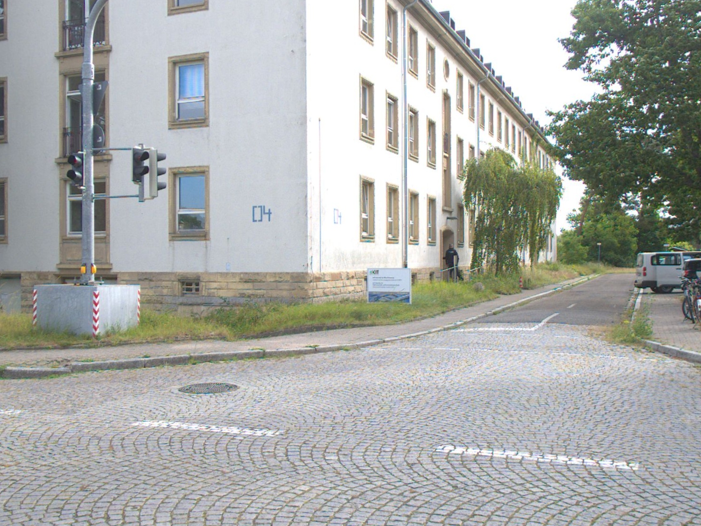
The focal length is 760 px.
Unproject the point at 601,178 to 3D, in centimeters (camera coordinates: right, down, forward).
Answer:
(889, -287, 2731)

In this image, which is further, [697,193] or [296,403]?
[697,193]

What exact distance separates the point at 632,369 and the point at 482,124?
37732mm

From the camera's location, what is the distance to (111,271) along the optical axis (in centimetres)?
2558

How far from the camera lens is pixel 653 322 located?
18856 millimetres

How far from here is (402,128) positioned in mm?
31726

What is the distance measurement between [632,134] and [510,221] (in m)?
11.8

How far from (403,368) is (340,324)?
7.95 meters

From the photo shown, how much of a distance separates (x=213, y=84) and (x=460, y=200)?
66.9ft

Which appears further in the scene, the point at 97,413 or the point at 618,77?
the point at 618,77

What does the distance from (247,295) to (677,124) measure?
17.0 meters

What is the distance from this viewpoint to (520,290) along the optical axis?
3536cm

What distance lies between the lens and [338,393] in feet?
29.5

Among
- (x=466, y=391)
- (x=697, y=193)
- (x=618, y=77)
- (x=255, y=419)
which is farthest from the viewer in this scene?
(x=697, y=193)

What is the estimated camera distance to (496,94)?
5067 cm

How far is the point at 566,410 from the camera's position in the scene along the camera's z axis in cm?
807

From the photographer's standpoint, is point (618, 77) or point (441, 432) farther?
point (618, 77)

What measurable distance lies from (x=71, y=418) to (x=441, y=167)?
1241 inches

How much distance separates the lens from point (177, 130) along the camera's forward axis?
24.6m

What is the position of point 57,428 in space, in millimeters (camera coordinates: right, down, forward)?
(-2816, 1508, 7278)

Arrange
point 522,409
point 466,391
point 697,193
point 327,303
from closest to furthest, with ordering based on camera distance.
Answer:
point 522,409
point 466,391
point 327,303
point 697,193

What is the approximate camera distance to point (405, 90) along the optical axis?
31910 millimetres

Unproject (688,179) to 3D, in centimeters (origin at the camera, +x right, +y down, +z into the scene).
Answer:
(1253, -296, 2861)
